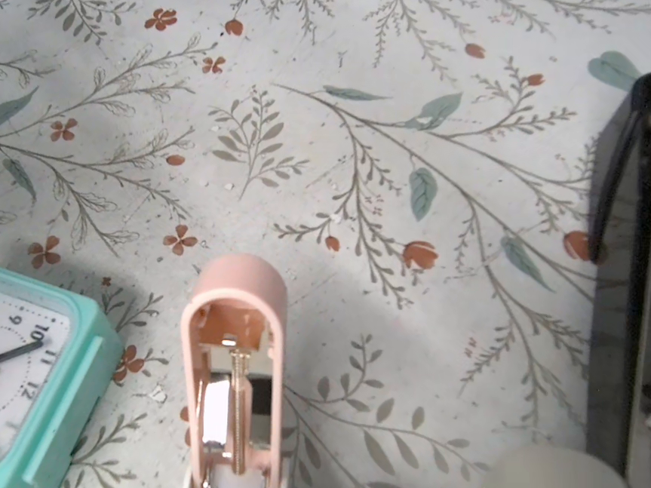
Which sits further from the lens, the spot at pixel (29, 440) or the spot at pixel (520, 404)? -> spot at pixel (520, 404)
The spot at pixel (29, 440) is how far from the spot at pixel (572, 47)? I need it in centimeters. -> 25.7
Tell me how much more distant the spot at pixel (572, 47) is than the spot at pixel (480, 268). I need it in centimeters. -> 6.0
Relative to the camera, is the spot at pixel (373, 1) nearer than the spot at pixel (342, 323)? Return a boolean. -> False
